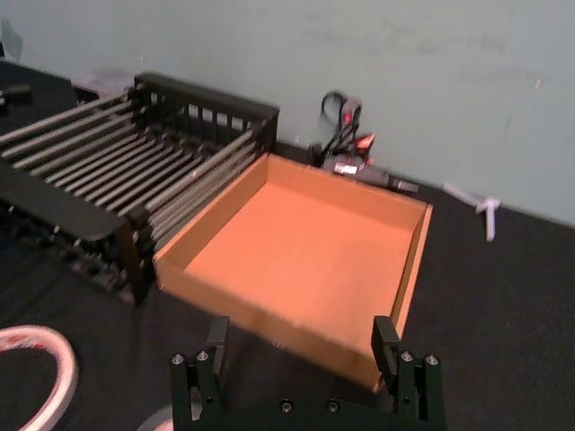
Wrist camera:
the white tape located at 29,336 distance from lens (cm) = 26
the brown box est. width (cm) = 20
straight-line distance the white tape located at 29,336 to the brown box located at 302,251 (cm) = 24
depth of the brown box (cm) = 36
